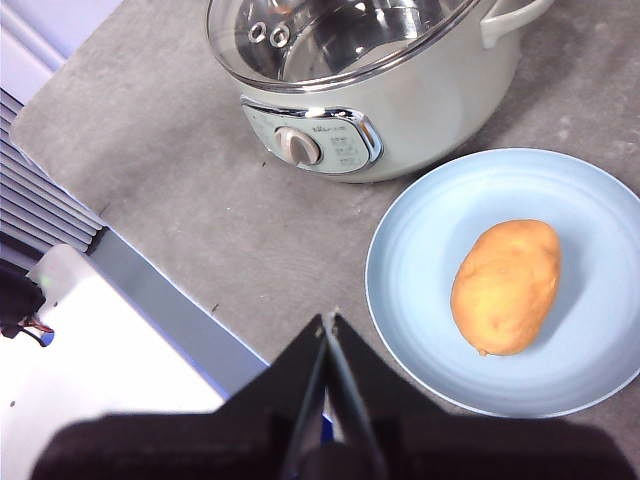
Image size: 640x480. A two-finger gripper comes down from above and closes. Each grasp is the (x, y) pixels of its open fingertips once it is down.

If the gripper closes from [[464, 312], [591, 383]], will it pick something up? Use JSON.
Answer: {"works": false, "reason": "finger_hits_object"}

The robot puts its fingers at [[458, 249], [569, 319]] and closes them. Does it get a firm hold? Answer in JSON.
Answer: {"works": true}

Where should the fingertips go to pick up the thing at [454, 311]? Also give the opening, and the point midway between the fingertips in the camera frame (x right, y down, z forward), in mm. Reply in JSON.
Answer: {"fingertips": [[450, 262], [568, 319]], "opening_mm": 82, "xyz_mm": [120, 34, 305]}

